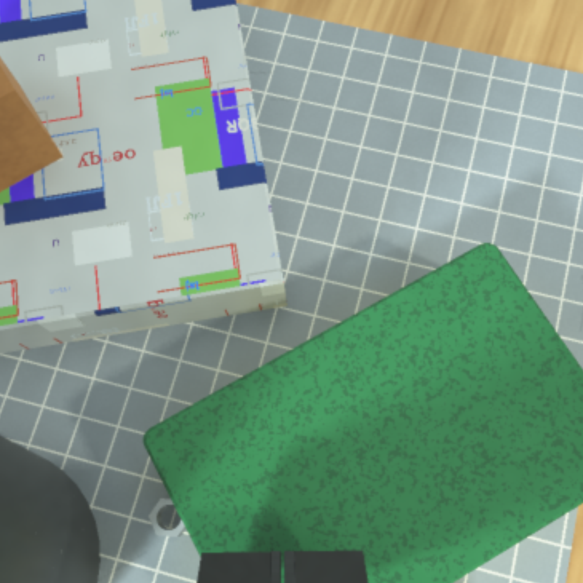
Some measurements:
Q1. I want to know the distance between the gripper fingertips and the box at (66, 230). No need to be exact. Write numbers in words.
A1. One hundred eight millimetres.

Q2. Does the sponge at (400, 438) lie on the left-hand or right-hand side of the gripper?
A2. Right.

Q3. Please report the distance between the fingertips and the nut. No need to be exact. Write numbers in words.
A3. Fifty millimetres.

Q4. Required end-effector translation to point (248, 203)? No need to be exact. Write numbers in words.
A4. Left eight millimetres, up sixty-three millimetres and forward seventy-four millimetres.

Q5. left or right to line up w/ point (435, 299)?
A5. Right.

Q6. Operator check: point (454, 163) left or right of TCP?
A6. Right.

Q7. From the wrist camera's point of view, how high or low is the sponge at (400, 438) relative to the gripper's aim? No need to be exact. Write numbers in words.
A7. Up seventeen millimetres.

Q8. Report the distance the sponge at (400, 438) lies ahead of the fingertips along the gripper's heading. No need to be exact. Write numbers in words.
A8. Twenty-seven millimetres.

